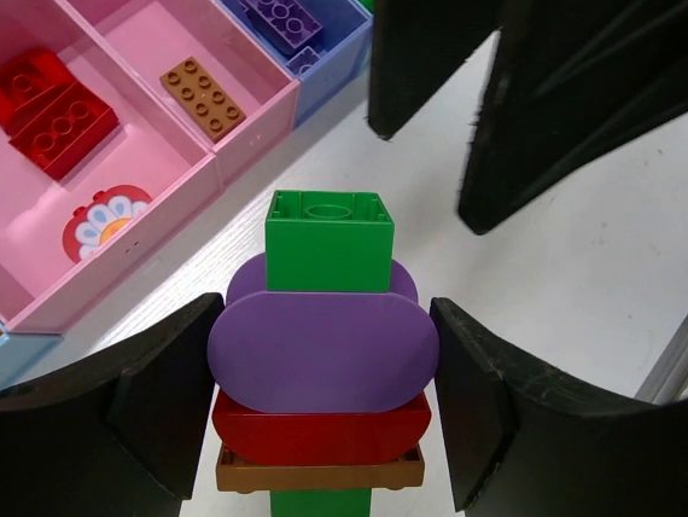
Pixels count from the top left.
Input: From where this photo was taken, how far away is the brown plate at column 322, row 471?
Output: Approximately 13.9 cm
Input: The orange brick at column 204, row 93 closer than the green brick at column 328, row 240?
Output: No
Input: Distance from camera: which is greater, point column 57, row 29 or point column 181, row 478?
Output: Point column 57, row 29
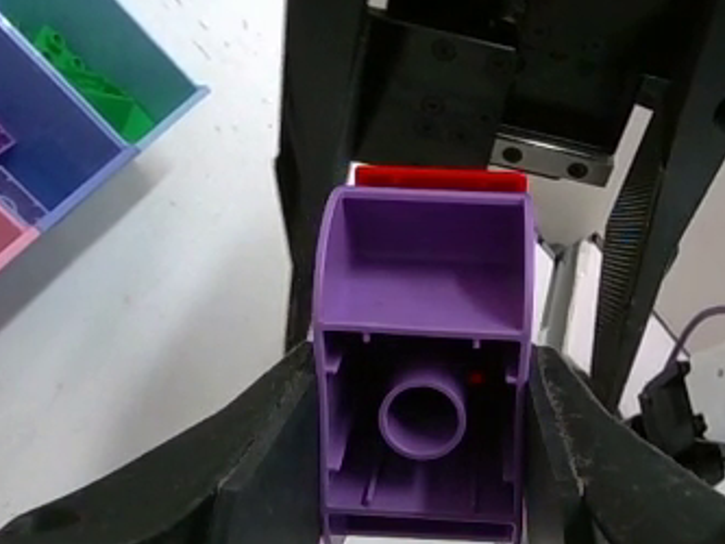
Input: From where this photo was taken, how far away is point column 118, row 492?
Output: Approximately 8.6 cm
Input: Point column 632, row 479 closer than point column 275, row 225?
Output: Yes
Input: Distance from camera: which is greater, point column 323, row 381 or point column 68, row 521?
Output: Point column 323, row 381
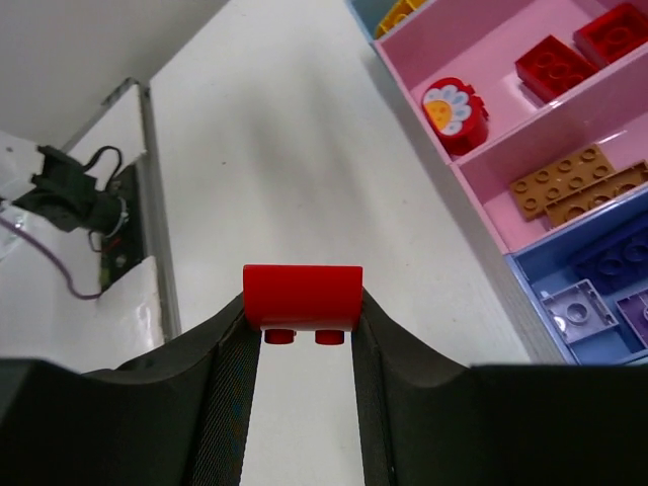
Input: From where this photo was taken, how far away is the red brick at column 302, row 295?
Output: Approximately 10.4 cm
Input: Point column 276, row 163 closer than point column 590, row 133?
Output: No
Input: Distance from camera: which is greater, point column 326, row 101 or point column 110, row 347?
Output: Point column 110, row 347
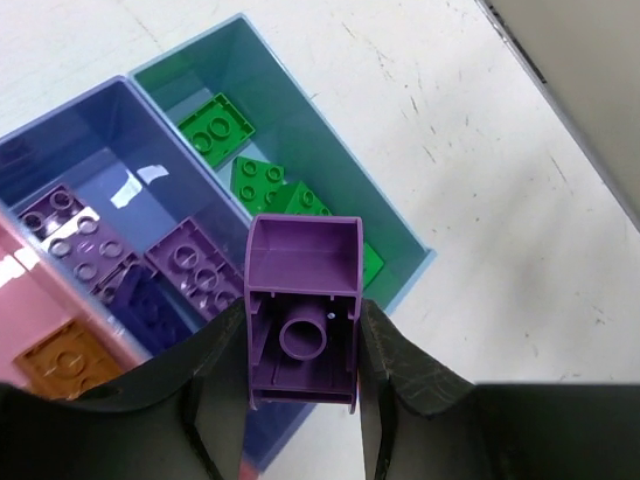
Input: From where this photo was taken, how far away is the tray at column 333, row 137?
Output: Approximately 25.1 cm
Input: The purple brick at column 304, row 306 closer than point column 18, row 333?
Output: Yes
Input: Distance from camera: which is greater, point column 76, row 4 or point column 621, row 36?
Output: Point column 621, row 36
